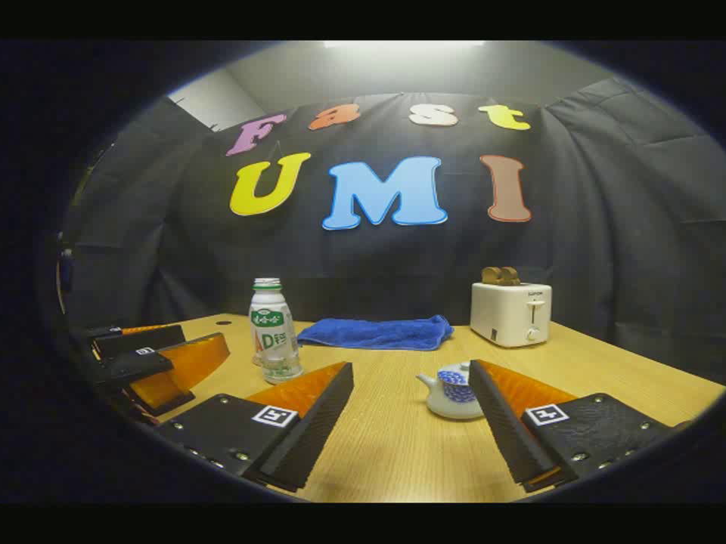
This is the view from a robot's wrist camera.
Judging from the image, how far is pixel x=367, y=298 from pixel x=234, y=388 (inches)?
19 in or so.

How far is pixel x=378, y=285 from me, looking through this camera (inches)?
27 in or so.

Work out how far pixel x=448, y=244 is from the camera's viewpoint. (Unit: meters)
0.64 m from the camera.

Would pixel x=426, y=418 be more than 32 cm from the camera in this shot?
no

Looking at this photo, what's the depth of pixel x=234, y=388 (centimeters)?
That's 28 cm.

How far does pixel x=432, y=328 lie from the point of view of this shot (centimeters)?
It's roughly 52 cm from the lens.

